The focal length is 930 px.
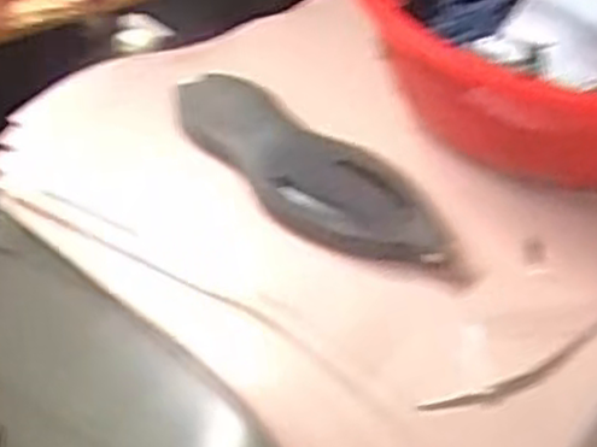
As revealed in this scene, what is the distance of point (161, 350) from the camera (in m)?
0.753

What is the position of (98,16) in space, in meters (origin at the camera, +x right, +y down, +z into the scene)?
(-0.230, -0.239, 1.066)

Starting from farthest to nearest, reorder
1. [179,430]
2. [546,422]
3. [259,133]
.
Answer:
[259,133], [179,430], [546,422]

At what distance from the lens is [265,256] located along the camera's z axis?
0.757 meters

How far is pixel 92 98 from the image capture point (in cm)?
94.9

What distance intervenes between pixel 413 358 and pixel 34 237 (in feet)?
1.283

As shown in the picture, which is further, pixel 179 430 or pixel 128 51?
pixel 128 51

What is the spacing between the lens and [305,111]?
0.987 meters

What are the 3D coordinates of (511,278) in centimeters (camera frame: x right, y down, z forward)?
(16.8, 4.4, 73.6)

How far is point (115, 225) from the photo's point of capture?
819mm

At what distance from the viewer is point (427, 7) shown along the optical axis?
963 millimetres

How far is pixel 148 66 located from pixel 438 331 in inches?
18.40

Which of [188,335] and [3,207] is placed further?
[3,207]

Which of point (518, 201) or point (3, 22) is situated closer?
point (518, 201)

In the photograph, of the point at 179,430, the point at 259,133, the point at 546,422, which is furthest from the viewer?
the point at 259,133

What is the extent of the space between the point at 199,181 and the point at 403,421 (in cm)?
29.2

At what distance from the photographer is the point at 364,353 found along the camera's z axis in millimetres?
685

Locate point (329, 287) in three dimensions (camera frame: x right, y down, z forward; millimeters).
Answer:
(24, 49, 727)

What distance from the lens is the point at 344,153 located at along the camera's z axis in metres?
0.811

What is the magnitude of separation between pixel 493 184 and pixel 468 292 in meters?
0.123

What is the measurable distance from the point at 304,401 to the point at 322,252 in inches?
4.90

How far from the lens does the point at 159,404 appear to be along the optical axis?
2.472 ft

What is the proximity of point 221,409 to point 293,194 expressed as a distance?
184mm
